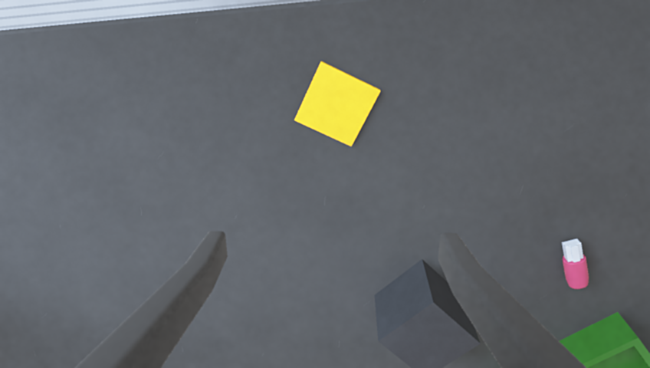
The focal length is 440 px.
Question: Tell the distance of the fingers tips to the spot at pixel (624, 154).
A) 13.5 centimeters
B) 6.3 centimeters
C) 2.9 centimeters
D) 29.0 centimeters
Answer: D

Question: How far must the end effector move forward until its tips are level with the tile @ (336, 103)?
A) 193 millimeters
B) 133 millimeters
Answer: A

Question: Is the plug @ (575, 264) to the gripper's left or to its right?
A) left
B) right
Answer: B

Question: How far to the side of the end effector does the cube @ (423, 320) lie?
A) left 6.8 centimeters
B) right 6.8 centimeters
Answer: B

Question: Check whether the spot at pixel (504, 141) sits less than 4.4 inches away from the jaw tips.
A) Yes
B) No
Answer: B

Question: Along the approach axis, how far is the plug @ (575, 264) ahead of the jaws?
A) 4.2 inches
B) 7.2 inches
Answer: B

